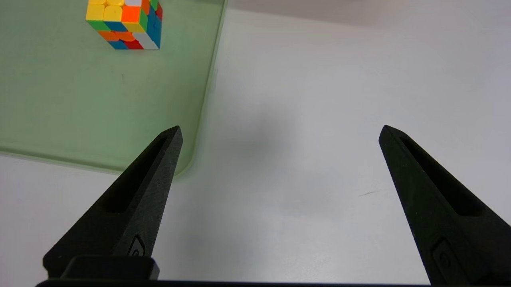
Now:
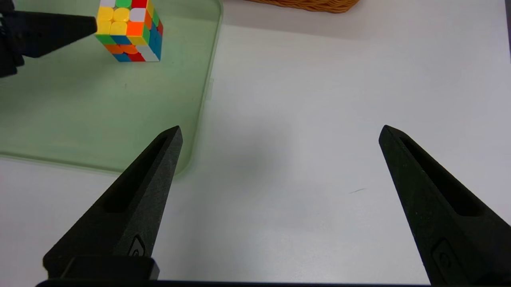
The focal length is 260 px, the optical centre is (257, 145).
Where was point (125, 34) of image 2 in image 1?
[120, 20]
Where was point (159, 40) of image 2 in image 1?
[158, 25]
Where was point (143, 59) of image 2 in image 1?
[141, 47]
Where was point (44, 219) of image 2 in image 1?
[42, 217]
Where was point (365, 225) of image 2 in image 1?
[373, 226]
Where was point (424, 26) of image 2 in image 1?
[444, 14]
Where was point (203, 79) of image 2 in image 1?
[205, 70]
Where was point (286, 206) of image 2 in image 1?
[292, 206]
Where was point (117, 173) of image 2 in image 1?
[117, 172]
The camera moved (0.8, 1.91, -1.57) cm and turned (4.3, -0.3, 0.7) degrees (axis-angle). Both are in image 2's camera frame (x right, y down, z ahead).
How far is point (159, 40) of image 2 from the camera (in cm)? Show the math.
Match in image 1: (158, 25)
Lens distortion: small
Corrected for the turn = (158, 25) rotated by (-4.3, 0.3, -0.7) degrees = (161, 49)
Disparity in y = 49 - 40 = 9 px, too small to triangulate
Estimated depth ≈ 33.9 cm
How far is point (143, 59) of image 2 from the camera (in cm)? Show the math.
Match in image 1: (141, 47)
Lens distortion: small
Corrected for the turn = (141, 47) rotated by (-4.3, 0.3, -0.7) degrees = (144, 70)
Disparity in y = 70 - 59 = 11 px
Pixels from centre = 70 - 145 = -75 px
Depth = (focal length · move down - pixels from centre · move ahead) / disparity = (260 · 1.91 - (-75) · (-1.57)) / 11 = (496.6 - 117.75) / 11 = 378.85 / 11 = 34.4 cm
